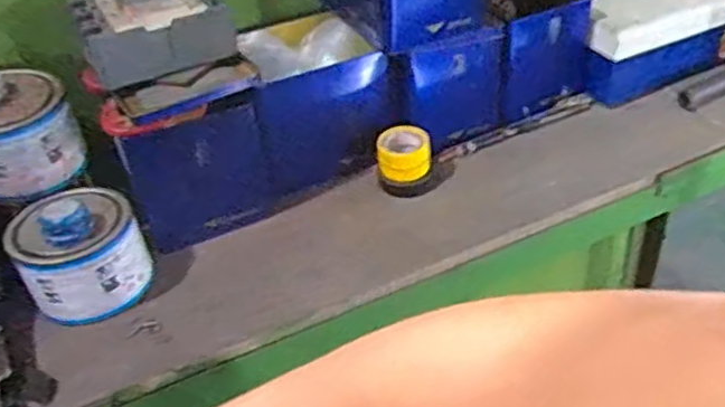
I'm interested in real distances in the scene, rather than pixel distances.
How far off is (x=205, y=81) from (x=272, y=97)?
68 mm

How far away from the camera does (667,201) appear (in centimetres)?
84.5

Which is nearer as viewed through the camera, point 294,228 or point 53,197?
point 53,197

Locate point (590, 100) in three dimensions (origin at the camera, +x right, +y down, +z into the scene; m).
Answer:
(0.288, -0.132, 0.905)

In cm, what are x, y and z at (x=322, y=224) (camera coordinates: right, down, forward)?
(-4.1, 2.2, 77.6)

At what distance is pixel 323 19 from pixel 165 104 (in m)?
0.250

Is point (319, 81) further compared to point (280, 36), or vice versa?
point (280, 36)

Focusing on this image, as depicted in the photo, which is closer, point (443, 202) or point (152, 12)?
point (152, 12)

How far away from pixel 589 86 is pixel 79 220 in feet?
1.962

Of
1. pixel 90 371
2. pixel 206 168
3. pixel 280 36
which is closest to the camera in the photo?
pixel 90 371

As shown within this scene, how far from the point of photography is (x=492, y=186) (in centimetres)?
81.6

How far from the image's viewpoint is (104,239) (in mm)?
687

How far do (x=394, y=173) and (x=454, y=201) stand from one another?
74 millimetres

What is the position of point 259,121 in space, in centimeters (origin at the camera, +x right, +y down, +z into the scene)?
(-10.3, -8.3, 76.0)

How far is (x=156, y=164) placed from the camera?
28.46 inches

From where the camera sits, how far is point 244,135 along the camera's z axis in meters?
0.761

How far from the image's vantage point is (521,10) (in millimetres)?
845

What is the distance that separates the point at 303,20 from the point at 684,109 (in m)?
0.483

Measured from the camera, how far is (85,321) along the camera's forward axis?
699 millimetres

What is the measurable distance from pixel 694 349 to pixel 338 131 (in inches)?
23.78

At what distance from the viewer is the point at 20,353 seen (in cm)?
64.6

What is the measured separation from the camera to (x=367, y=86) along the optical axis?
80.6cm

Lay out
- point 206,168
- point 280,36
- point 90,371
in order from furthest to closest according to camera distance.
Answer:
point 280,36 → point 206,168 → point 90,371
